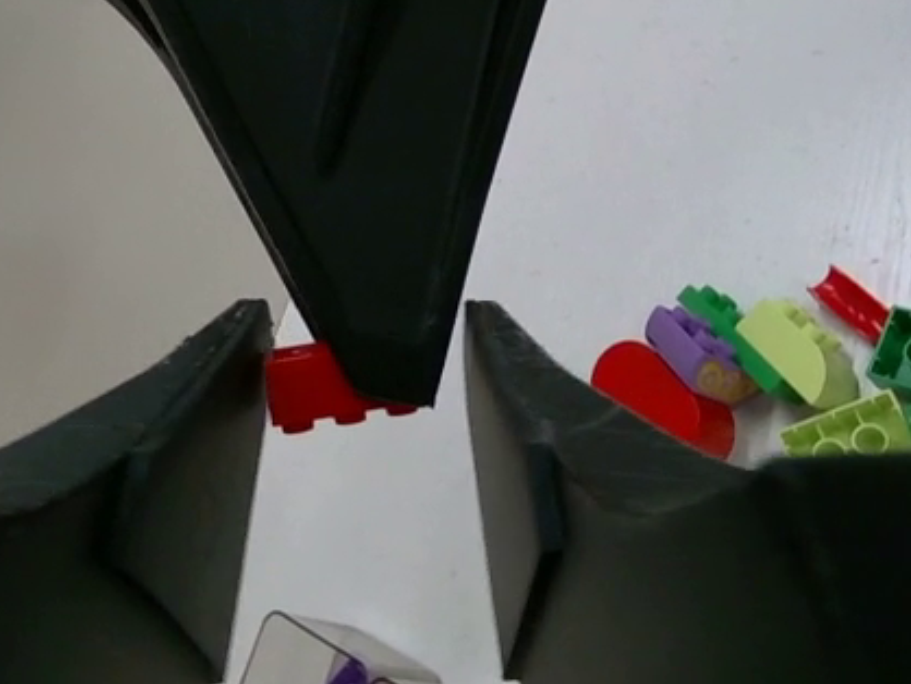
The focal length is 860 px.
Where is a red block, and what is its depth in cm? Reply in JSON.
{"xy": [633, 375], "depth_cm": 38.5}
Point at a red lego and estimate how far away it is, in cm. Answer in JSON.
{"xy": [840, 295], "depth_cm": 37.1}
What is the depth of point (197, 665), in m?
0.10
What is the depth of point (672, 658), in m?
0.04
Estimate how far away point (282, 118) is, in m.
0.12
